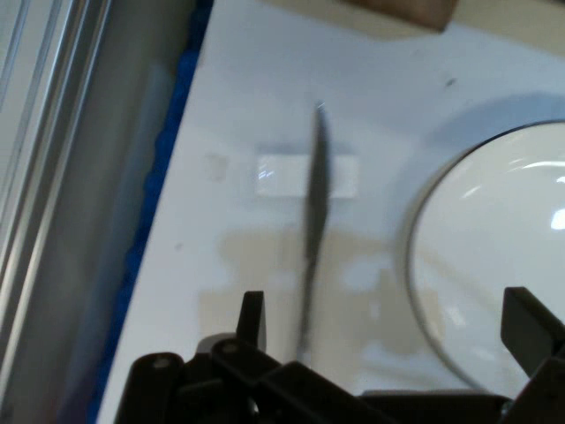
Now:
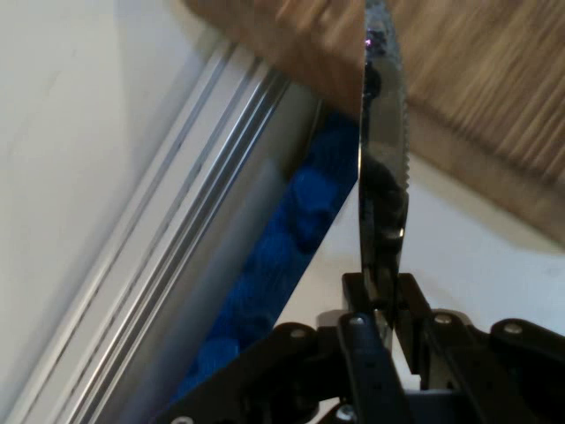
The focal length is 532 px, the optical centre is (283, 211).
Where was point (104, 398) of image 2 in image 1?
[17, 317]
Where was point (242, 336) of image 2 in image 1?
hidden
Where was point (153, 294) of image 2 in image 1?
[36, 197]
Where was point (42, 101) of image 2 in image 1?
out of view
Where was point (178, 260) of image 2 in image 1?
[56, 157]
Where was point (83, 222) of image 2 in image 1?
out of view
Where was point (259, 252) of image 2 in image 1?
[161, 150]
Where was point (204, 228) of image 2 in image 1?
[77, 119]
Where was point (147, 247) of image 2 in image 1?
[14, 147]
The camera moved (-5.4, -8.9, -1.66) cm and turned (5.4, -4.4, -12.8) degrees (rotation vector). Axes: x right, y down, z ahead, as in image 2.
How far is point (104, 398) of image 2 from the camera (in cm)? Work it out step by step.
Match in image 1: (17, 317)
Lens distortion: small
Corrected for the turn = (17, 317) rotated by (-5.4, 4.4, 12.8) degrees = (40, 308)
Disparity in y = 308 − 398 = -90 px
Pixels from centre = 308 − 211 = 97 px
Depth = (focal length × move down − pixels from centre × move ahead) / disparity = (532 × (-8.9) − 97 × (-1.66)) / (-90) = (-4734.8 − (-161.02)) / (-90) = -4573.78 / (-90) = 50.8 cm
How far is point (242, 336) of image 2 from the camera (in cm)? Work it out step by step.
Match in image 1: hidden, so can't triangulate
Depth ≈ 66.9 cm
